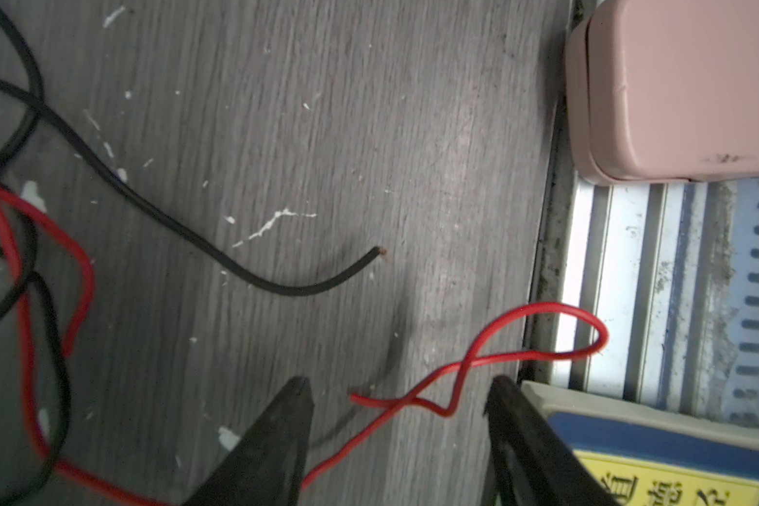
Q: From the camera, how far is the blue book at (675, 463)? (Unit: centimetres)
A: The depth is 13.2cm.
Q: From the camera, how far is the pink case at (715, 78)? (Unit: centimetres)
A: The depth is 12.4cm.
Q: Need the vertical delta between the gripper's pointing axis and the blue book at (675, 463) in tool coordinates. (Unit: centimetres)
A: That's 5.7cm down, gripper frame.
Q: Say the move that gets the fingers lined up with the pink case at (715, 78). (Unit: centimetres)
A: 12.3cm right and 7.5cm up to line up with the pink case at (715, 78).
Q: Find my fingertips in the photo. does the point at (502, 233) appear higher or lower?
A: The point at (502, 233) is higher in the photo.
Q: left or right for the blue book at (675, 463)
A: That's right.
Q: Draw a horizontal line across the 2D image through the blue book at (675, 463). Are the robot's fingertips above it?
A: Yes.
